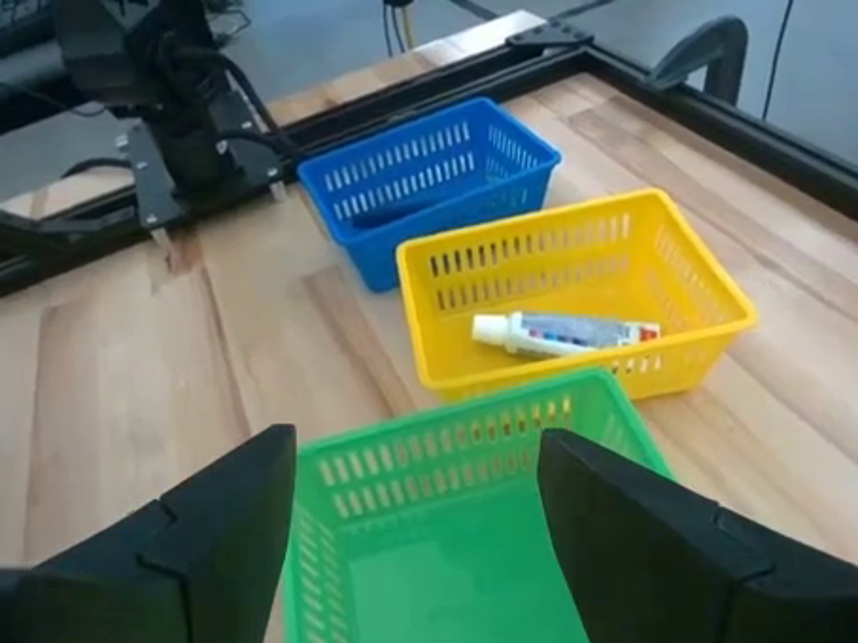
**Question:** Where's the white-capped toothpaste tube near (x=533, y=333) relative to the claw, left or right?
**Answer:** right

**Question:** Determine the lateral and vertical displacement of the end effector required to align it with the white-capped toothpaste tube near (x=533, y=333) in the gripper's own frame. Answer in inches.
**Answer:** 3.1 in right, then 2.3 in down

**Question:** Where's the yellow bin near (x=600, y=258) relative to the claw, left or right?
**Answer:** right

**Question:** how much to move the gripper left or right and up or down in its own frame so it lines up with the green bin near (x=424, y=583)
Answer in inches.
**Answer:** 0.5 in right, then 5.6 in down

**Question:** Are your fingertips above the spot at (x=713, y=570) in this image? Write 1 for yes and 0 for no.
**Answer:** 1

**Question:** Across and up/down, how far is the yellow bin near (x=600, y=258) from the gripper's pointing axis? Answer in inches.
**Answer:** 4.9 in right, then 1.0 in down

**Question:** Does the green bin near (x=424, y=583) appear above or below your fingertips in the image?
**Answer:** below

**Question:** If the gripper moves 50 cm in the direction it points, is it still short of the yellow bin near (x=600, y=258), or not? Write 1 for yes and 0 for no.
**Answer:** 0

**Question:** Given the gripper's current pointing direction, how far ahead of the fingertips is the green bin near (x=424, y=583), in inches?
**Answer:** ~4.8 in

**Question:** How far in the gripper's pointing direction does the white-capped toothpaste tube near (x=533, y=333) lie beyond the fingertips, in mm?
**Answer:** ~224 mm

